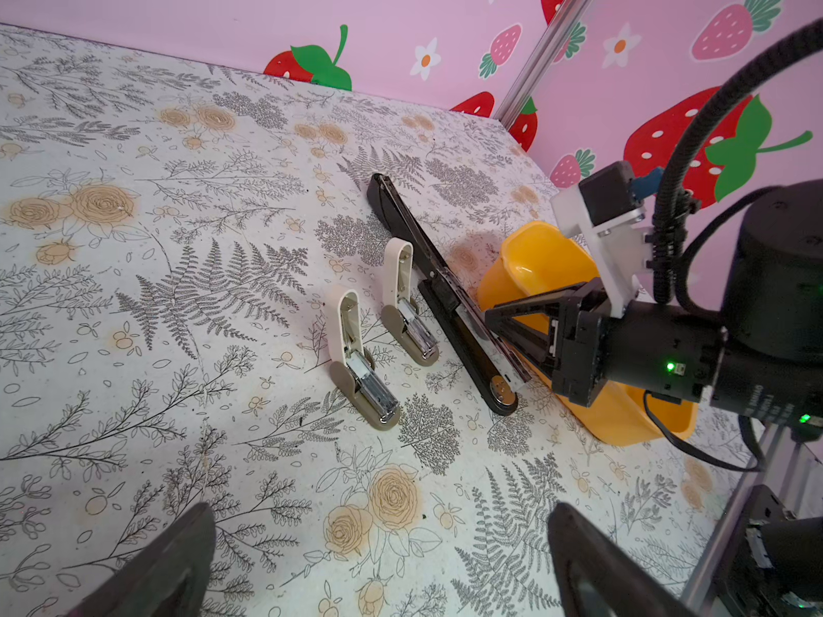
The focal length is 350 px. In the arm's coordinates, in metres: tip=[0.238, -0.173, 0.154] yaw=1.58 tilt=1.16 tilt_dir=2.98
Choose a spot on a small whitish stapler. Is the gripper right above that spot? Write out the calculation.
Small whitish stapler: pixel (362, 386)
Going straight down, the gripper lands at: (291, 571)
Gap right in the image ≈ 0.034 m
Gap up in the image ≈ 0.109 m
Image right, in the arm's axes = (cos(yaw), sin(yaw)) = (cos(1.58), sin(1.58)) = (-0.009, 1.000)
Image up, in the arm's axes = (-sin(yaw), cos(yaw)) = (-1.000, -0.009)
Move = gap right · image right + gap up · image up = 0.034 · (-0.009, 1.000) + 0.109 · (-1.000, -0.009) = (-0.109, 0.033) m
Goal = tip + move = (0.238, -0.173) + (-0.109, 0.033) = (0.129, -0.140) m
Length of the move = √((-0.109)² + 0.033²) = 0.114 m
Lined up (within 0.02 m)? 0.114 ≥ 0.02, so no
